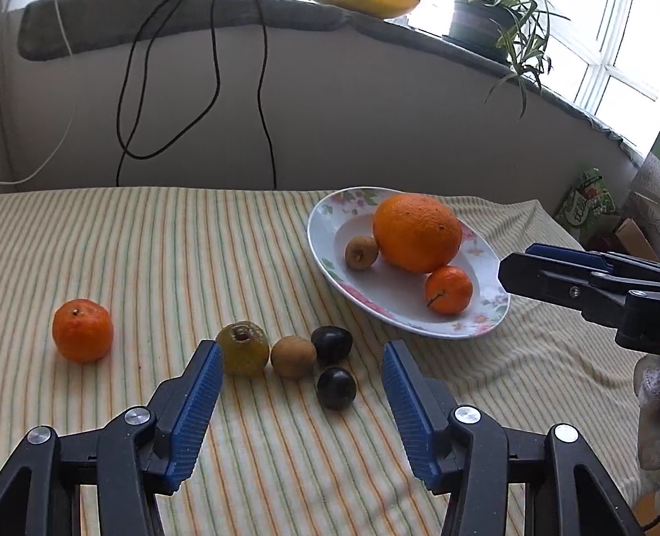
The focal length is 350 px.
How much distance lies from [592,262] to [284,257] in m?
0.225

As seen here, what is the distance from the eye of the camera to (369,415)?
19.6cm

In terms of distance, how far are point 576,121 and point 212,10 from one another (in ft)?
2.499

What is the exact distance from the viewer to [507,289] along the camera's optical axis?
0.484 feet

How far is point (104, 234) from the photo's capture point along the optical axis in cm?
24.5

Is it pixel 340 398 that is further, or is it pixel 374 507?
pixel 340 398

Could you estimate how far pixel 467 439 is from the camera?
71mm

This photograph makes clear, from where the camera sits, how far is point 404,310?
25.7 cm

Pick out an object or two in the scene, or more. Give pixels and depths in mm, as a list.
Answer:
- striped cloth (80, 242): 230 mm
- kiwi (293, 356): 196 mm
- dark plum (336, 388): 189 mm

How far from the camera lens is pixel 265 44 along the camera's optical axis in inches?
13.83

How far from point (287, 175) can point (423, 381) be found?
0.461m

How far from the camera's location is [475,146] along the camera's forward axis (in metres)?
0.579

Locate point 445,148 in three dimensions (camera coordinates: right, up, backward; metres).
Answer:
(0.201, 0.204, -0.562)

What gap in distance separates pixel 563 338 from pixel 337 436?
9.81 inches

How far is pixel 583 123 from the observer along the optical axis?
61.5 centimetres

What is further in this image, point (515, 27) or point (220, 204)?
point (515, 27)

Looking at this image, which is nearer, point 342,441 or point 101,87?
point 342,441

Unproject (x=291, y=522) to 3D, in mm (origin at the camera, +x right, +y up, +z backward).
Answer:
(-16, -124, -138)
